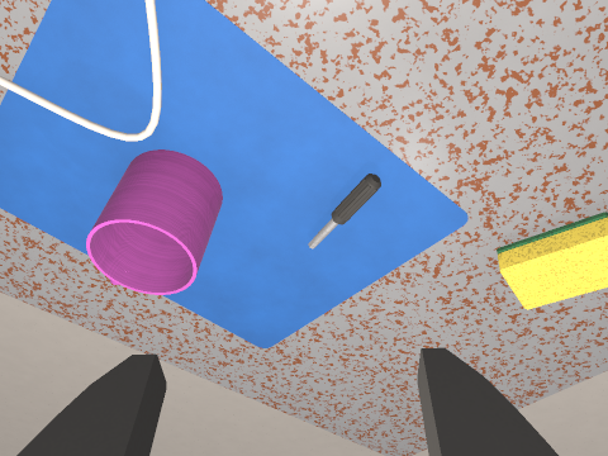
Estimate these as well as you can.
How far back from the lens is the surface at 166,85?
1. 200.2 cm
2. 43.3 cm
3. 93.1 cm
2
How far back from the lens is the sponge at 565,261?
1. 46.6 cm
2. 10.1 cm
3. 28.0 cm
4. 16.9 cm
1
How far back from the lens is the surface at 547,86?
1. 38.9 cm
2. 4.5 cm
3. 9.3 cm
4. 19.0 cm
1
